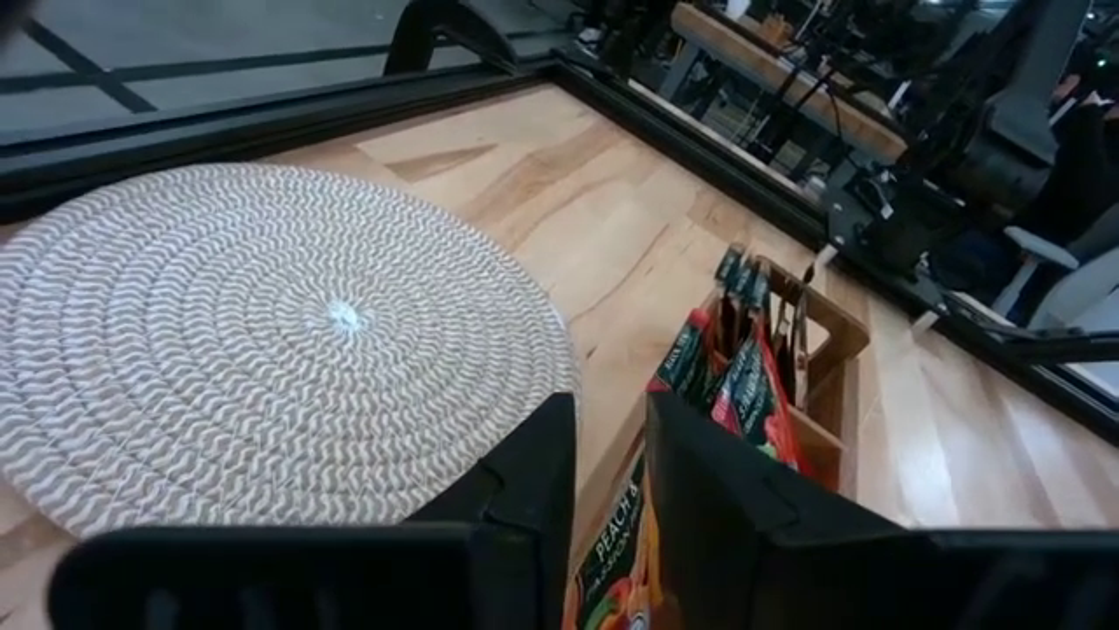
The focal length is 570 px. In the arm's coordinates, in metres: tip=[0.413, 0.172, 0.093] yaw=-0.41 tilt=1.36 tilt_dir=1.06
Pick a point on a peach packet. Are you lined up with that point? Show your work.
Peach packet: pixel (611, 560)
Going straight down, the gripper lands at: (472, 624)
Offset right in the picture: about 0.016 m
Offset up in the picture: about -0.005 m (measured in the arm's xy plane; from this camera angle, the point appears above the landing spot)
Picture right, in the arm's axes = (cos(yaw), sin(yaw)) = (cos(-0.41), sin(-0.41)) = (0.917, -0.399)
Picture up, in the arm's axes = (-sin(yaw), cos(yaw)) = (0.399, 0.917)
Move = offset right * picture right + offset up * picture up = 0.016 * (0.917, -0.399) + (-0.005) * (0.399, 0.917) = (0.013, -0.011) m
Target = tip + move = (0.413, 0.172) + (0.013, -0.011) = (0.426, 0.161) m
Length of the move = sqrt(0.013^2 + (-0.011)^2) = 0.017 m
Lined up (within 0.02 m)? 0.017 < 0.02, so yes
